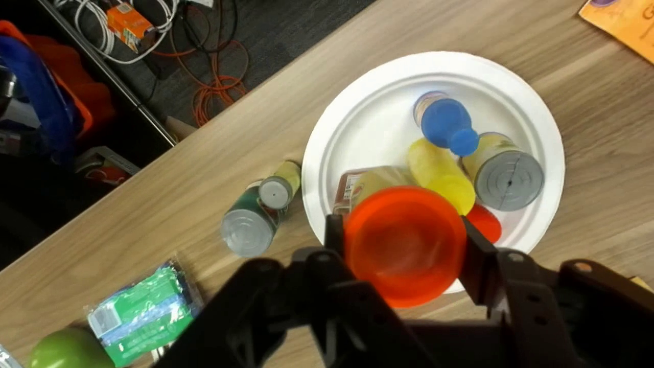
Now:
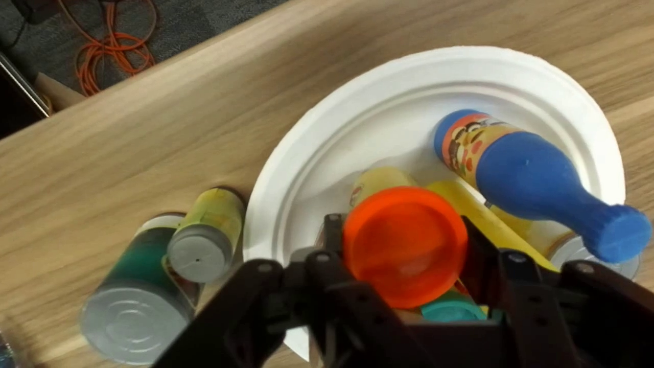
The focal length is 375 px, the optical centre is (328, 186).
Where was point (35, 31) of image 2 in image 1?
[163, 85]
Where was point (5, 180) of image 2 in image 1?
[176, 168]
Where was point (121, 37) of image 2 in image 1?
[223, 79]
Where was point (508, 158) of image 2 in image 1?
[433, 115]
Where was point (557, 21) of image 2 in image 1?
[483, 26]
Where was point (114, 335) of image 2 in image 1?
[236, 238]
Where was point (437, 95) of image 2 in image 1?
[406, 86]
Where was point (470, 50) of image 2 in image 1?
[418, 56]
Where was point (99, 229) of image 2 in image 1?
[224, 193]
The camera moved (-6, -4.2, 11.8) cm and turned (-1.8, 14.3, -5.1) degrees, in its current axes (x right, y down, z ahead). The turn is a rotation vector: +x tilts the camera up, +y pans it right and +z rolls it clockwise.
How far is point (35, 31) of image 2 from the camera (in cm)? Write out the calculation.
Same point in image 1: (163, 85)
Lens distortion: small
With the camera's turn undone = (163, 85) rotated by (1.8, -14.3, 5.1) degrees = (45, 34)
Disparity in x = 45 - 35 = 10 px
Pixels from centre = 45 - 328 = -283 px
Depth = (focal length · move right - pixels from centre · move ahead) / disparity = (375 · (-6) - (-283) · 11.8) / 10 = (-2250 - (-3339.4)) / 10 = 1089.4 / 10 = 108.9 cm
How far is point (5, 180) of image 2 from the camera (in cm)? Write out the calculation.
Same point in image 1: (176, 168)
Lens distortion: small
With the camera's turn undone = (176, 168) rotated by (1.8, -14.3, 5.1) degrees = (55, 132)
Disparity in x = 55 - 5 = 50 px
Pixels from centre = 55 - 328 = -273 px
Depth = (focal length · move right - pixels from centre · move ahead) / disparity = (375 · (-6) - (-273) · 11.8) / 50 = (-2250 - (-3221.4)) / 50 = 971.4 / 50 = 19.4 cm
